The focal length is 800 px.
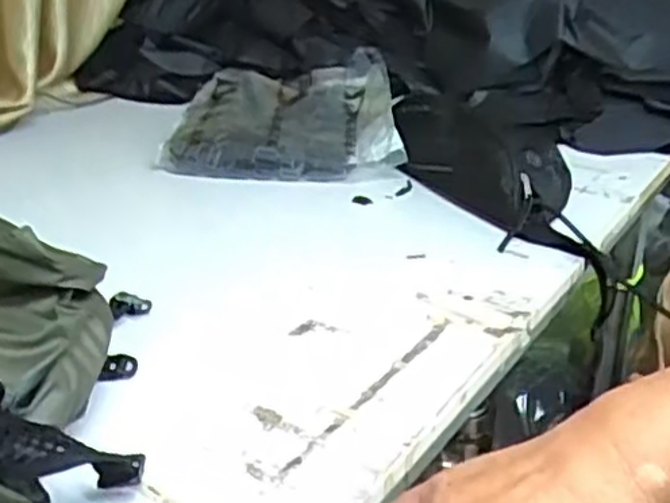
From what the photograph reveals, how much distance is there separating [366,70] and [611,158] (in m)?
0.324

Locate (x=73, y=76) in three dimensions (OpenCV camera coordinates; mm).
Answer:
(-388, -260, 1178)

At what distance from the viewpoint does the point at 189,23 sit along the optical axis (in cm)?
117.7

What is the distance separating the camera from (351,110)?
99.8cm

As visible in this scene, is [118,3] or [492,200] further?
[118,3]

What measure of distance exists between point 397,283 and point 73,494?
0.346 m

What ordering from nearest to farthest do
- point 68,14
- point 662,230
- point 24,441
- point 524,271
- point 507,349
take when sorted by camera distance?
point 24,441, point 507,349, point 524,271, point 68,14, point 662,230

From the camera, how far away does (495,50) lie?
116.0 cm

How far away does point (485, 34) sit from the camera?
1.175m

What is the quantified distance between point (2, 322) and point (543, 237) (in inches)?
20.21

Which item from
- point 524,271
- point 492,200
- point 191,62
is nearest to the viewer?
point 524,271

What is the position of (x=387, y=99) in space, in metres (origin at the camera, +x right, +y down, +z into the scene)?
(0.065, -0.191, 1.013)

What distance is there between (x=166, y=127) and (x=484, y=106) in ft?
1.425

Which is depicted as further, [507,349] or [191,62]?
[191,62]

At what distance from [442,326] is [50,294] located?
322 millimetres

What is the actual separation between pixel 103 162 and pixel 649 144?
2.287 feet

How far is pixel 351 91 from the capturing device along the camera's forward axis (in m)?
1.030

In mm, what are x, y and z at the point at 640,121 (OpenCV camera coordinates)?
(400, -171, 1067)

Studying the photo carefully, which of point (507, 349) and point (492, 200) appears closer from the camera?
point (507, 349)

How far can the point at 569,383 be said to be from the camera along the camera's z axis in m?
1.169

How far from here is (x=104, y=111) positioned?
1093mm

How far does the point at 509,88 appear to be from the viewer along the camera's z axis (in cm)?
117.3

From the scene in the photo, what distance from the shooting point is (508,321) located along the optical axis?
68.4 centimetres
